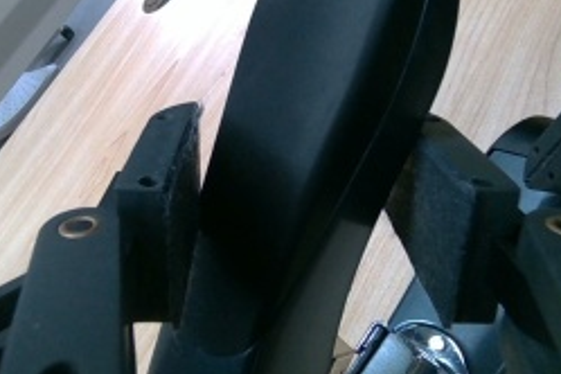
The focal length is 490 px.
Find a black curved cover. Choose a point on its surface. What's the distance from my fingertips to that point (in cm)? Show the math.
Where the fingertips would meet: at (285, 149), depth ≈ 11.4 cm
Black curved cover: at (348, 43), depth ≈ 7.7 cm
Forward = object depth − fingertip depth = 7.7 − 11.4 = -3.7 cm
Right of the fingertips ≈ 0.7 cm
Down from the fingertips ≈ -1.9 cm
Distance = √(forward² + right² + down²) = √((-3.7)² + 0.7² + (-1.9)²) = 4.2 cm
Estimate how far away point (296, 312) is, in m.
0.085
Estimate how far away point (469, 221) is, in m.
0.072
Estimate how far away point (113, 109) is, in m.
0.422
